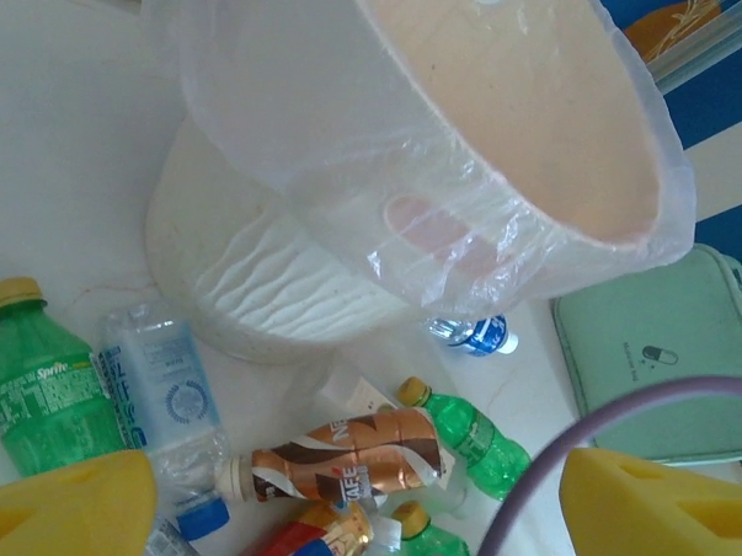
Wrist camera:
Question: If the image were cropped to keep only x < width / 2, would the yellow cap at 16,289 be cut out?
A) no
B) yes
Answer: A

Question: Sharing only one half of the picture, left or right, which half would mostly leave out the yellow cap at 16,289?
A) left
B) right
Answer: B

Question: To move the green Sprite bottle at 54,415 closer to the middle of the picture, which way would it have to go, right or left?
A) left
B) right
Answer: B

